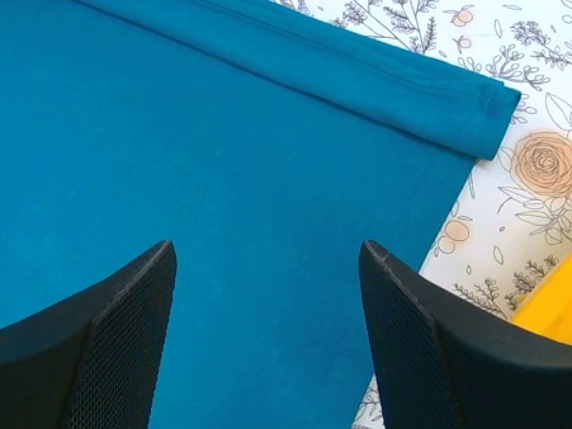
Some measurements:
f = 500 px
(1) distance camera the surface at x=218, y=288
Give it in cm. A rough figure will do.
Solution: 28 cm.
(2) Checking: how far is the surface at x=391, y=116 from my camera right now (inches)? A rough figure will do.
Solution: 11 in.
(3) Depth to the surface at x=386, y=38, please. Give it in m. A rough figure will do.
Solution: 0.31 m.
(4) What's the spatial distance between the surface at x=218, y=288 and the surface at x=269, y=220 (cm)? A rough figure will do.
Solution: 5 cm.
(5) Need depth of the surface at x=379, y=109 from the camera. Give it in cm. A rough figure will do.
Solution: 29 cm.
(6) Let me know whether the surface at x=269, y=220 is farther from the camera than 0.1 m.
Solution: Yes.
